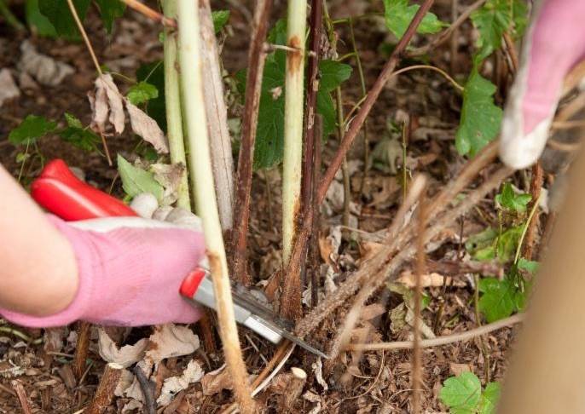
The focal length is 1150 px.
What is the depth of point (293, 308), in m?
0.796
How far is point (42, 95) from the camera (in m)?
1.168
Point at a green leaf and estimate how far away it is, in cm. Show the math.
Position in the image: (477, 115)
Opposite edges: (472, 155), (476, 66)
Size in the image = sqrt((476 - 472)^2 + (155 - 66)^2) = 89 px
Actual size ≈ 6.8 cm
Distance = focal length * actual size / size in the image = 1150 * 6.8 / 89 = 87.9 cm
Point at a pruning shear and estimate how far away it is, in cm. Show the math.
Position in the image: (192, 287)
Opposite edges: (41, 175), (325, 356)
Size in the image = sqrt((325 - 41)^2 + (356 - 175)^2) = 337 px
Actual size ≈ 21.2 cm
Distance = focal length * actual size / size in the image = 1150 * 21.2 / 337 = 72.3 cm
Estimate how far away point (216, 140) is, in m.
0.755
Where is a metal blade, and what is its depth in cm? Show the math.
Position in the image: (269, 318)
Opposite edges: (232, 289), (327, 358)
Size in the image = sqrt((327 - 232)^2 + (358 - 289)^2) = 117 px
Actual size ≈ 7.8 cm
Distance = focal length * actual size / size in the image = 1150 * 7.8 / 117 = 76.7 cm
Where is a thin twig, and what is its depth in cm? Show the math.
Position in the image: (441, 339)
Opposite edges: (345, 349), (523, 319)
Size in the image = sqrt((523 - 345)^2 + (349 - 319)^2) = 181 px
Actual size ≈ 12.4 cm
Distance = focal length * actual size / size in the image = 1150 * 12.4 / 181 = 78.8 cm
